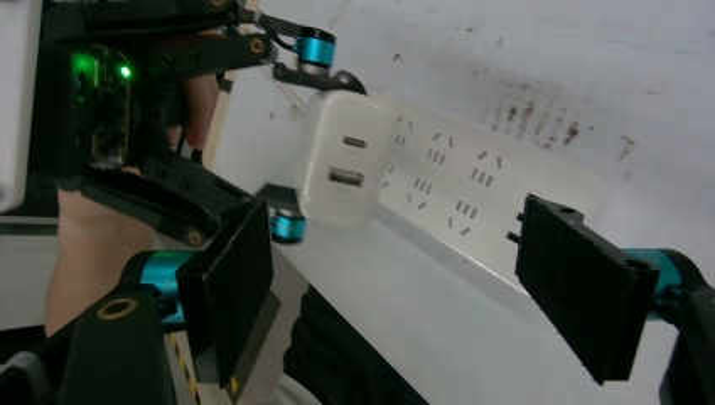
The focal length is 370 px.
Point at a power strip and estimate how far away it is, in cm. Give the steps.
Location: (462, 172)
Edges: (441, 241), (495, 134)
Size in the image = √((495 - 441)² + (241 - 134)²) = 120 px
Physical size ≈ 8.6 cm
Depth = focal length × physical size / size in the image = 370 × 8.6 / 120 = 26.5 cm
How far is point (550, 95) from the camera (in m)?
0.259
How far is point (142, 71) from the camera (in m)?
0.146
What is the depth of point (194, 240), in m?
0.166
